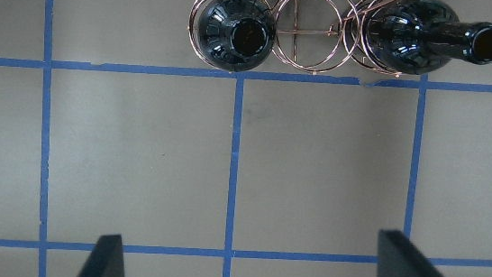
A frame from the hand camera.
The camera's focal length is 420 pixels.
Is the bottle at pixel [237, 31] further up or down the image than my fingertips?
up
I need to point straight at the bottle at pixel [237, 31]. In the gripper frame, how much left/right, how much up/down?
right by 1 millimetre, then up by 85 millimetres
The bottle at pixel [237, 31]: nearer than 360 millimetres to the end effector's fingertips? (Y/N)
Y
